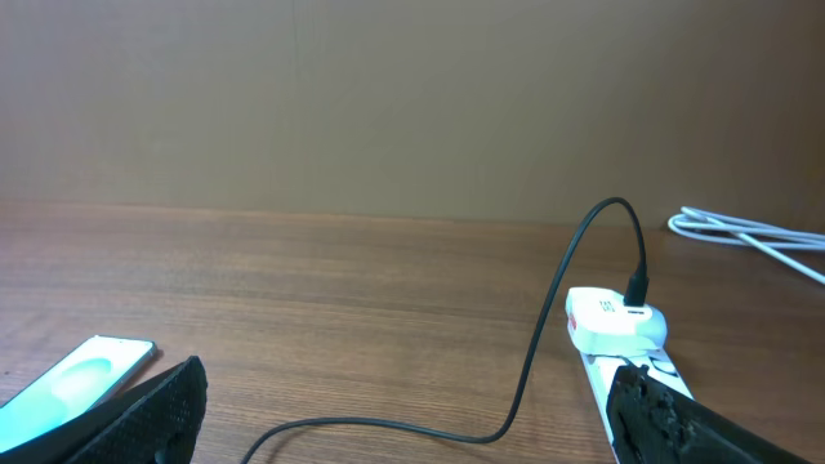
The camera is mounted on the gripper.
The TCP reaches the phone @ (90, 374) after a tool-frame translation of 26.0 centimetres to the left, 17.5 centimetres down and 18.5 centimetres forward.
